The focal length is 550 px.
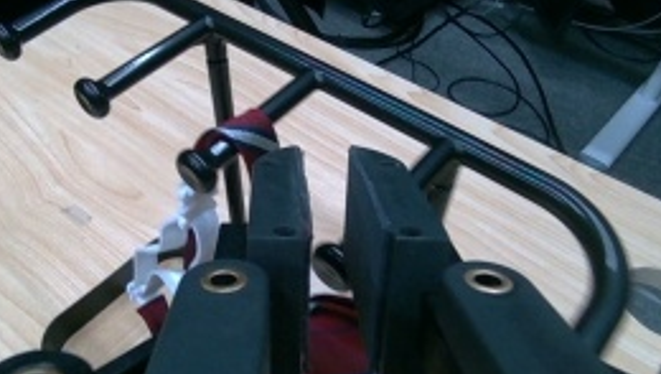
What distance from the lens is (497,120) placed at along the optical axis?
1501 millimetres

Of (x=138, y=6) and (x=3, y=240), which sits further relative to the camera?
(x=138, y=6)

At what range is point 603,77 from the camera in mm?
1655

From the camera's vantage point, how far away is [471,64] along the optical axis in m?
1.659

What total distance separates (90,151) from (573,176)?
1.162ft

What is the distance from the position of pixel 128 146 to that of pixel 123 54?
0.125 metres

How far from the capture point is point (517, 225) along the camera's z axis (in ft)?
1.248

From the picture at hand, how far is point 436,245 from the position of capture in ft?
0.252

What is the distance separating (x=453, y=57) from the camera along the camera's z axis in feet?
5.491

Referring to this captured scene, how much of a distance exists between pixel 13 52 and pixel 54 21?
1.9 cm

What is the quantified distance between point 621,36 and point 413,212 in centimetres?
199.8

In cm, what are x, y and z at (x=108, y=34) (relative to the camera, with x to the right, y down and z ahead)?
(-21.0, -14.4, 50.1)

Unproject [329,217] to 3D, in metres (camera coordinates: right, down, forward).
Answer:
(-0.002, 0.020, 0.372)

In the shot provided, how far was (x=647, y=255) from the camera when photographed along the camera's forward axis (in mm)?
372

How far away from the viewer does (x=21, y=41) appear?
171 mm

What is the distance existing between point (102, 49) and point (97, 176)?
16.3 cm

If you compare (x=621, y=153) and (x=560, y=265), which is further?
(x=621, y=153)

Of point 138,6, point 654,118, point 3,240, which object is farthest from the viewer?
point 654,118

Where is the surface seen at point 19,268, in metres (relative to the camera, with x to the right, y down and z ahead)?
(-0.192, 0.050, 0.325)

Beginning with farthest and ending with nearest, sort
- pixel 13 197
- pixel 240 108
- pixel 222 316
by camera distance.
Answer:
1. pixel 240 108
2. pixel 13 197
3. pixel 222 316

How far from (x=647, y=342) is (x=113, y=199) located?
33.8 centimetres

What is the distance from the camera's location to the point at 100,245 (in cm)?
34.1

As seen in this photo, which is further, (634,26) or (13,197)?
(634,26)
